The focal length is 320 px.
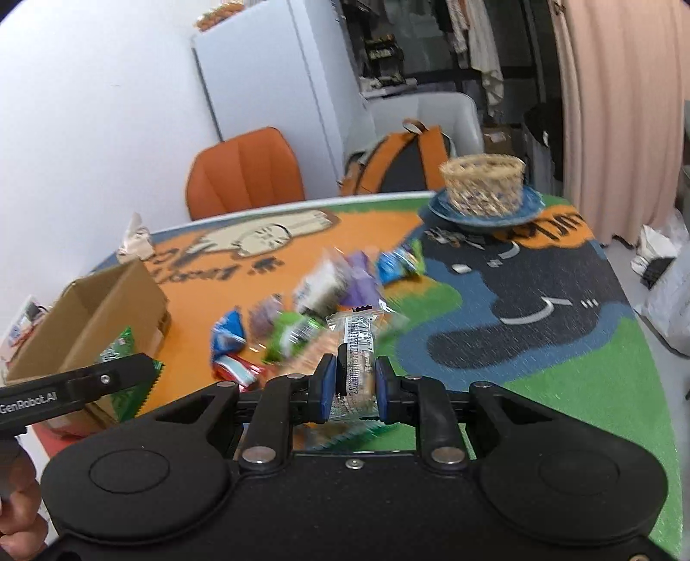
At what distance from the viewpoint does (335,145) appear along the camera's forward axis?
1.143 metres

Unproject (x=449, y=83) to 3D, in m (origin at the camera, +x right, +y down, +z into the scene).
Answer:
(0.909, -1.925, 2.572)

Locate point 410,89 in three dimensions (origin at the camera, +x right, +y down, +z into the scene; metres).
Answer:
(0.500, -1.724, 2.461)

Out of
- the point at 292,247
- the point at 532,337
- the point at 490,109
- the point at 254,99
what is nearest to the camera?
the point at 532,337

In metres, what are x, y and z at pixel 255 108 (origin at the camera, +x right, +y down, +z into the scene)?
(-0.396, -0.701, 1.110)

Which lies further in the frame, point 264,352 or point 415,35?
point 415,35

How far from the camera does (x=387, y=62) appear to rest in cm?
254.2

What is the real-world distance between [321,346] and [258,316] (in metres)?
0.114

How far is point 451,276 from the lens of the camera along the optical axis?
1.099 feet

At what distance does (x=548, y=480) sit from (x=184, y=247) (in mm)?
708

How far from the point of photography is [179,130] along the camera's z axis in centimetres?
103.9

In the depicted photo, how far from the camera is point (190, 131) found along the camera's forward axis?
1.089 meters

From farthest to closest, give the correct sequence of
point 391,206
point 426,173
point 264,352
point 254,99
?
point 254,99 > point 426,173 > point 391,206 > point 264,352

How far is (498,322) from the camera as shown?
0.264 metres

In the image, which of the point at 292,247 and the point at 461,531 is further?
the point at 292,247

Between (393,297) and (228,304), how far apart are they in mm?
208

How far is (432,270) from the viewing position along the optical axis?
1.152 ft

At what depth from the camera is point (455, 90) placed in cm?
259.1

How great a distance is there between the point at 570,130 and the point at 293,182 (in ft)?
4.182

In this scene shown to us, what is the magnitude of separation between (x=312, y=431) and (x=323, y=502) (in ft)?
0.560

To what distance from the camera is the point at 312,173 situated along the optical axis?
1.230 metres

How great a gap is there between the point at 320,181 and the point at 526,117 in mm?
1190

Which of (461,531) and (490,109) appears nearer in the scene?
(461,531)
